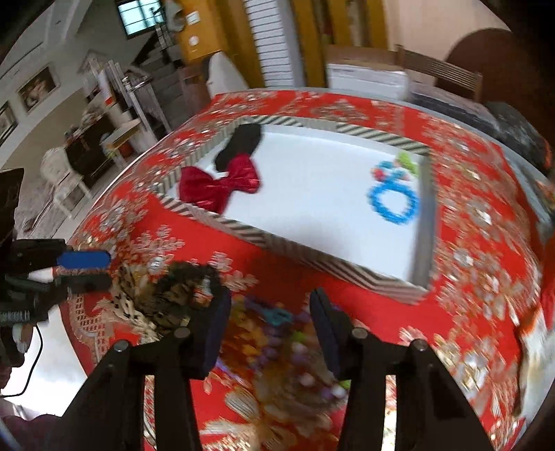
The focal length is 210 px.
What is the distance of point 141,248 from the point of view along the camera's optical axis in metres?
0.255

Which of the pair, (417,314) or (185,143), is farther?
(185,143)

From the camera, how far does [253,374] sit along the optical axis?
144 mm

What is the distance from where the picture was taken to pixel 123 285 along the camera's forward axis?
17.7 cm

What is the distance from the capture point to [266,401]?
13.0cm

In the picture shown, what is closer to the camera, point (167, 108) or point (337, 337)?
point (337, 337)

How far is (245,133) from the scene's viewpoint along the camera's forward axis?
0.311 meters

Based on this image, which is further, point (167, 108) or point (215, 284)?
point (167, 108)

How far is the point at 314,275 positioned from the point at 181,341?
139 millimetres

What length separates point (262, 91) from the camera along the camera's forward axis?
1.737 feet

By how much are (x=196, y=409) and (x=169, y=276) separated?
0.128 metres

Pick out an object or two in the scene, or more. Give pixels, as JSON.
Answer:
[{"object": "multicoloured bead bracelets", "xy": [278, 333]}]

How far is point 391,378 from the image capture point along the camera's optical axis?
4.69 inches

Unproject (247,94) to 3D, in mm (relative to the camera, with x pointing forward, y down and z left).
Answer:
(543, -438, 63)

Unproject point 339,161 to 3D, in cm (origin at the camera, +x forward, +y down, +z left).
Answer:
(27.4, -10.7, -10.0)

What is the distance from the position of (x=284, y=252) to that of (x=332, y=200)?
0.307 ft

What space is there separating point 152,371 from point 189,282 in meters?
0.133

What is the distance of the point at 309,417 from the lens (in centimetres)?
11.6
